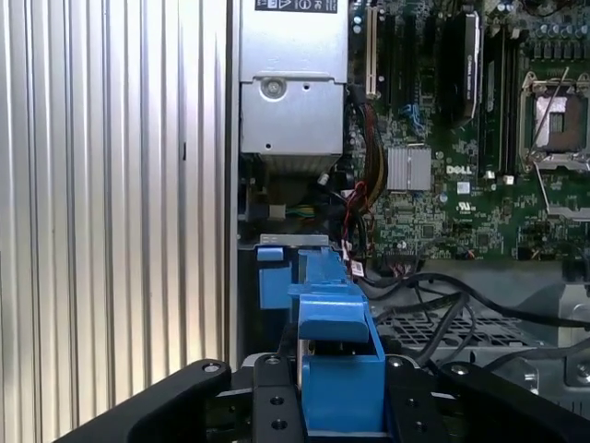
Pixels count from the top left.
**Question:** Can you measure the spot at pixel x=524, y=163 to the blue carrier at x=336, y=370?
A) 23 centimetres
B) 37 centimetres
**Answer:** B

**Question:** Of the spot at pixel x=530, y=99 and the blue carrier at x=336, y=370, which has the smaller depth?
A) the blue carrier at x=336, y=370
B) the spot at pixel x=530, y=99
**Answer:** A

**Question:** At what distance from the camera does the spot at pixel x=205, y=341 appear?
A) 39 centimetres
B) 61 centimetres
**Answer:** A

